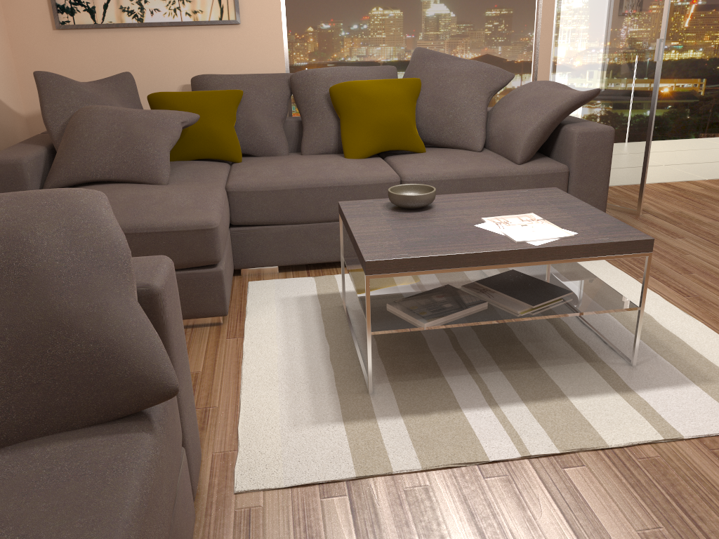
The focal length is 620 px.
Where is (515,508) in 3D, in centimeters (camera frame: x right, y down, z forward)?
(46, 70, 183)

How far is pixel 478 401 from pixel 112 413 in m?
1.42

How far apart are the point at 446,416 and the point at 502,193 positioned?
127 centimetres

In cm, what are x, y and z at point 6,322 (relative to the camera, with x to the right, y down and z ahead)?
(-72, 11, 126)

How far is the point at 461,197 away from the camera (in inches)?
118

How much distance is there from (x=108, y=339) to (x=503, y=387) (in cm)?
158

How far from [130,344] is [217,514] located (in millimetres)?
744

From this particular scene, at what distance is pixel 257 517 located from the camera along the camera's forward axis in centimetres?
183

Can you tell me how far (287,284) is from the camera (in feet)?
11.5

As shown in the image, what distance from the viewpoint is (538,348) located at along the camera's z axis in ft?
8.91

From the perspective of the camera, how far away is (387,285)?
2.76 meters

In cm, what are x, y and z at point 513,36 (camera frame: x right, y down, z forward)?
(120, -181, 485)

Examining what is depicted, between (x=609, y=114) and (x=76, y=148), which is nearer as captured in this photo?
(x=76, y=148)

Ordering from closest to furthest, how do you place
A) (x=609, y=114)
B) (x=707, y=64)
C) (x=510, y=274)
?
(x=510, y=274)
(x=609, y=114)
(x=707, y=64)

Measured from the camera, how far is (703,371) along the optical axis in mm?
2502

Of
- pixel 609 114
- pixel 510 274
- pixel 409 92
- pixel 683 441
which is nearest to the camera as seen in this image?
pixel 683 441

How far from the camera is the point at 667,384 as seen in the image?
2.42 m

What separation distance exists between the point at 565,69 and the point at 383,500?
4.02 meters

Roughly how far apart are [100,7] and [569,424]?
4.07 m

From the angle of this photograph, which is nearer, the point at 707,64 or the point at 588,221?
the point at 588,221

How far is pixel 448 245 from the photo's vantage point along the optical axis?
92.7 inches

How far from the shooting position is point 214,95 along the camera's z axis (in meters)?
4.10

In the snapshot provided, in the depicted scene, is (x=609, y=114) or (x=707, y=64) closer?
(x=609, y=114)
